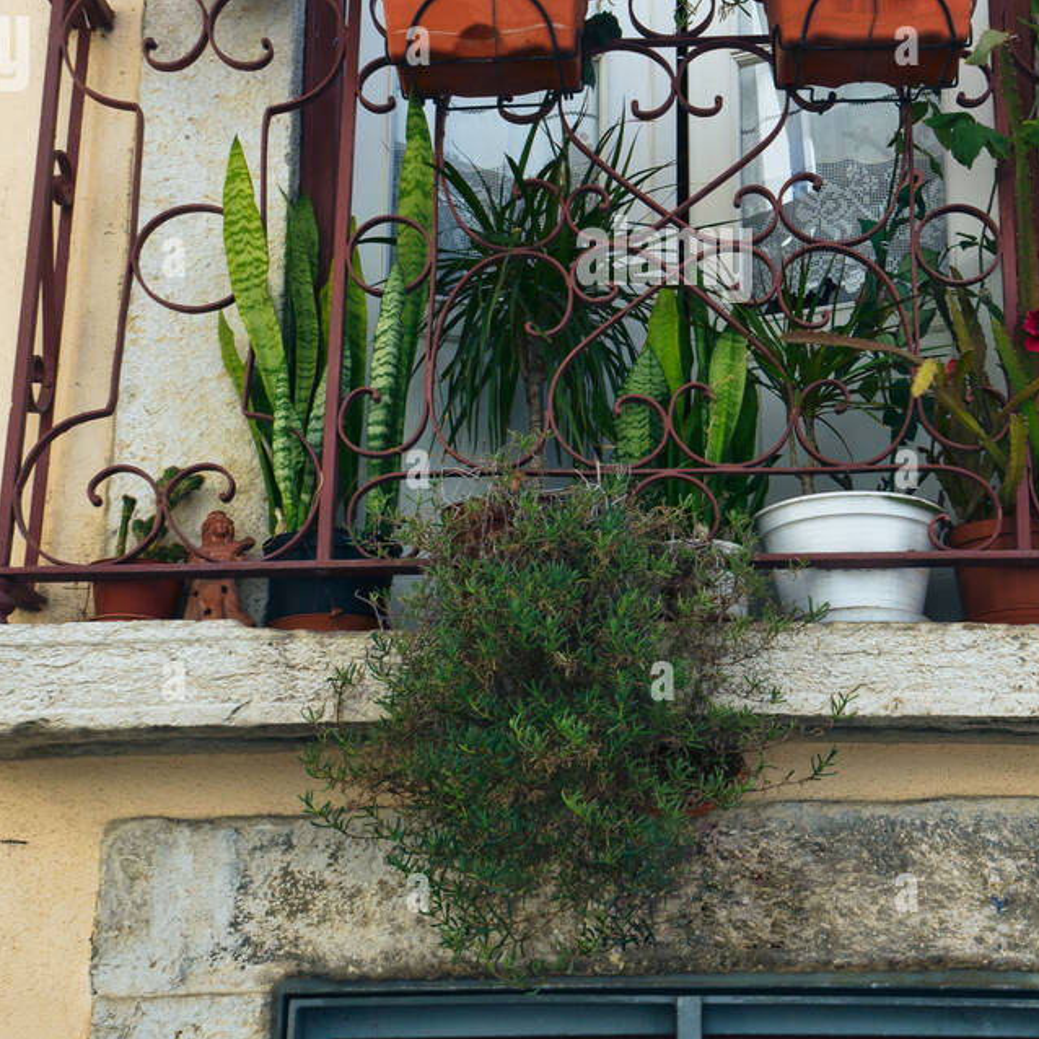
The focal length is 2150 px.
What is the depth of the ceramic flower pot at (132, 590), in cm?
339.5
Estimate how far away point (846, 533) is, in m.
3.344
